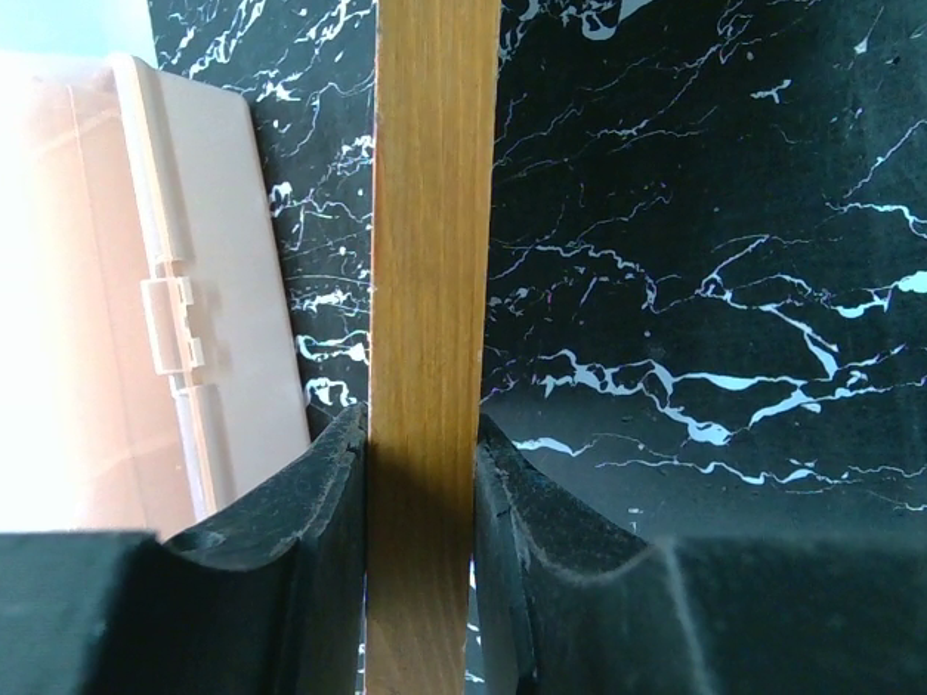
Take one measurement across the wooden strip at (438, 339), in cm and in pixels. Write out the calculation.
True size ≈ 2.0 cm
Opposite edges: (371, 337), (480, 341)
Size in pixels = √((480 - 371)² + (341 - 337)²) = 109 px
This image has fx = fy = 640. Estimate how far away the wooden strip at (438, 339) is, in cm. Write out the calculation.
Depth = focal length × true size / size in pixels = 640 × 2.0 / 109 = 11.7 cm
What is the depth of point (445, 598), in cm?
12.9
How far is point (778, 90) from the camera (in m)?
0.277
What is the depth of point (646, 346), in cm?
33.5
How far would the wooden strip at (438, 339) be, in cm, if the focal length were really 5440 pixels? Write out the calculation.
Depth = focal length × true size / size in pixels = 5440 × 2.0 / 109 = 99.8 cm
